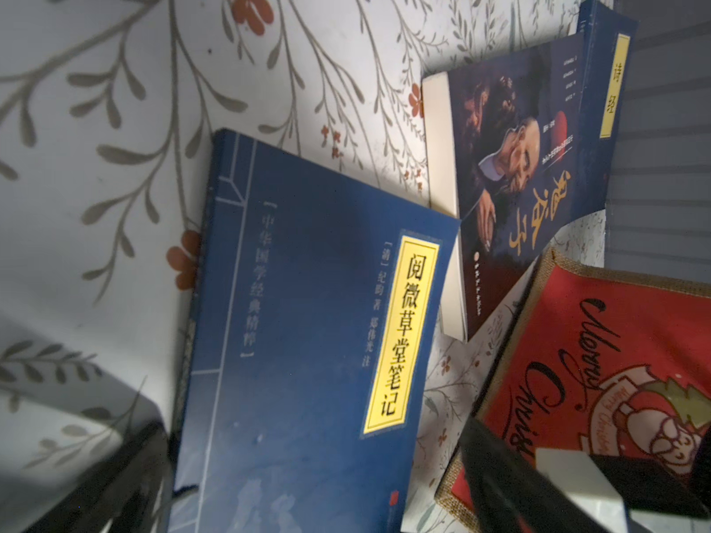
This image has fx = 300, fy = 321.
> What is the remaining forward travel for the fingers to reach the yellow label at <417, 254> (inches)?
2.4
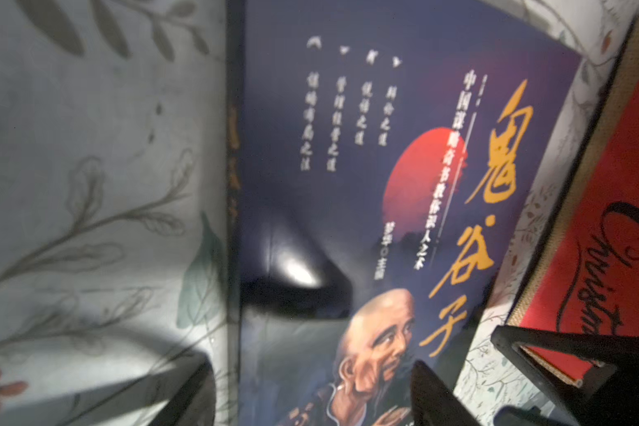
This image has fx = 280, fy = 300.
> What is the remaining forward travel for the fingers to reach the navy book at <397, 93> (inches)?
0.8
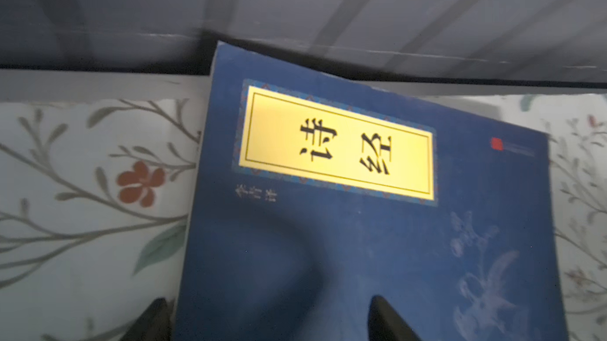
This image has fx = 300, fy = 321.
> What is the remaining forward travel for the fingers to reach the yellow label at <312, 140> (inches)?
1.8
